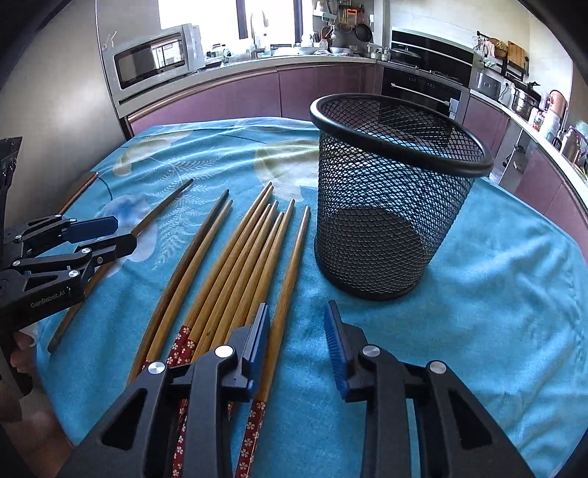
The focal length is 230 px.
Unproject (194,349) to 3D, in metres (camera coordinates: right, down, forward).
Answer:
(-0.057, 0.054, 0.112)

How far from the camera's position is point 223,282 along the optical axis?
0.141 m

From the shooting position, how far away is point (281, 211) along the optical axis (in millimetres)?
180

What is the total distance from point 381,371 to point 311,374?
0.051 metres

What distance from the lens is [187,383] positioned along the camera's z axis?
0.062 meters

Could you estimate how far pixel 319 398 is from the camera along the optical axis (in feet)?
0.321

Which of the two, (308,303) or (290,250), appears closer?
(308,303)

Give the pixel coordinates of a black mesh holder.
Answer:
(390, 195)

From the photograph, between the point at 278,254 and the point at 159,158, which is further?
the point at 159,158

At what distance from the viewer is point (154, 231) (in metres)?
0.177

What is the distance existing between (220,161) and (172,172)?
64 mm

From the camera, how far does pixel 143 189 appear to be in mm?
222

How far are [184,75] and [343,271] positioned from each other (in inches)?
39.35

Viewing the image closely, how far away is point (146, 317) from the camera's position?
5.00 inches

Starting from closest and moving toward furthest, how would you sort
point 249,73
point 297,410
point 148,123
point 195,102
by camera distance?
point 297,410 < point 148,123 < point 195,102 < point 249,73

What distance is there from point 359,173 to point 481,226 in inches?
7.23

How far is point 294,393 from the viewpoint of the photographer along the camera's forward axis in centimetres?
10.0

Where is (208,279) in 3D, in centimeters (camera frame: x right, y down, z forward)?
(-5.7, 1.7, 14.0)
